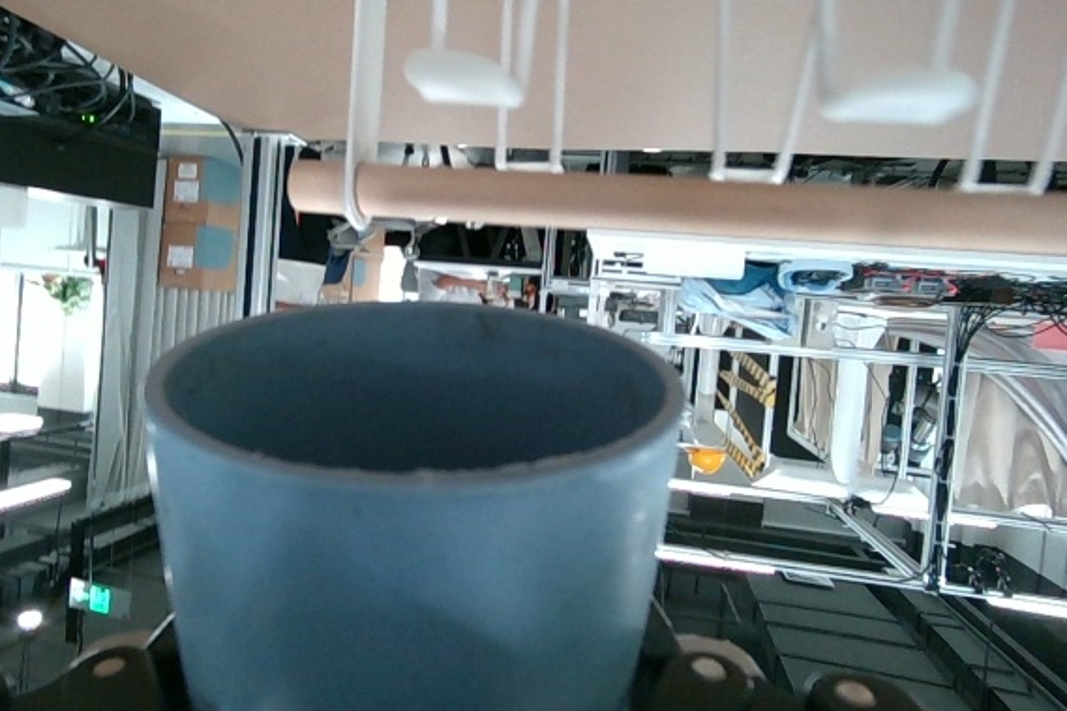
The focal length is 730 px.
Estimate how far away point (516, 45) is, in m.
0.532
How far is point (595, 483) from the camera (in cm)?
8.1
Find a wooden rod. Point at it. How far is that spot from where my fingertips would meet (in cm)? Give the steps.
Where the fingertips would meet: at (427, 609), depth ≈ 16.4 cm
Wooden rod: at (674, 212), depth ≈ 17.1 cm
Ahead = object depth − fingertip depth = 17.1 − 16.4 = 0.7 cm
Right of the fingertips ≈ 5.8 cm
Down from the fingertips ≈ -9.1 cm
Distance = √(ahead² + right² + down²) = √(0.7² + 5.8² + (-9.1)²) = 10.8 cm
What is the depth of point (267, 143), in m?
0.917
